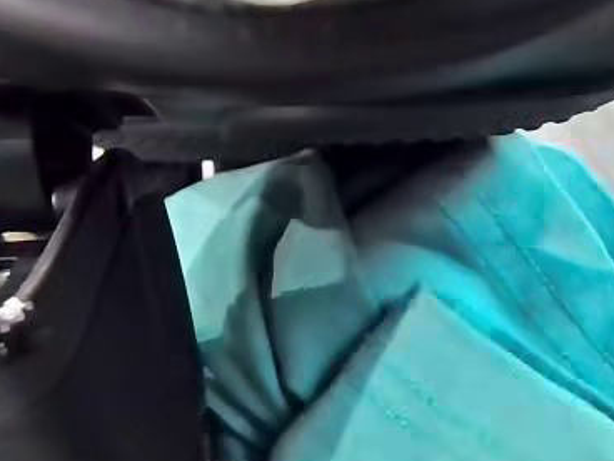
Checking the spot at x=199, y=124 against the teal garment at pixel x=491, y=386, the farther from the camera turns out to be the teal garment at pixel x=491, y=386.
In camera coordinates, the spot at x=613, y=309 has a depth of 4 inches.
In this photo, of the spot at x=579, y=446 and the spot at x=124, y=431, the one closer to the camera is the spot at x=124, y=431.
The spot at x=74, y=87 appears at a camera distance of 2 inches.
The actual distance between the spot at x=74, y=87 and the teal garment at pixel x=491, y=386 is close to 3 inches.
